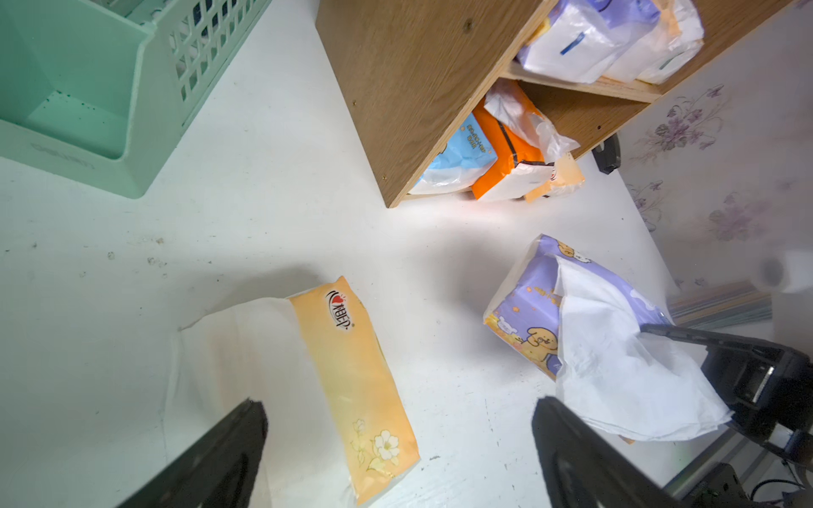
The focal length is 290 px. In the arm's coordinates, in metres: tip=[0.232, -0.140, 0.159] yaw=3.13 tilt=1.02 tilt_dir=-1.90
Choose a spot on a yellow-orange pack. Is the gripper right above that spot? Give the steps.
Yellow-orange pack: pixel (352, 365)
Spot straight below the gripper: (331, 409)
Offset right in the image: about 0.012 m
Offset up in the image: about 0.025 m
Image right, in the arm's axes = (cos(yaw), sin(yaw)) = (cos(3.13), sin(3.13)) = (-1.000, 0.012)
Image up, in the arm's axes = (-sin(yaw), cos(yaw)) = (-0.012, -1.000)
Move = offset right * image right + offset up * image up = 0.012 * (-1.000, 0.012) + 0.025 * (-0.012, -1.000) = (-0.012, -0.025) m
New position = tip + move = (0.232, -0.140) + (-0.012, -0.025) = (0.220, -0.165) m
Length of the move = sqrt((-0.012)^2 + (-0.025)^2) = 0.028 m
Lined up (within 0.02 m)? 0.028 >= 0.02, so no
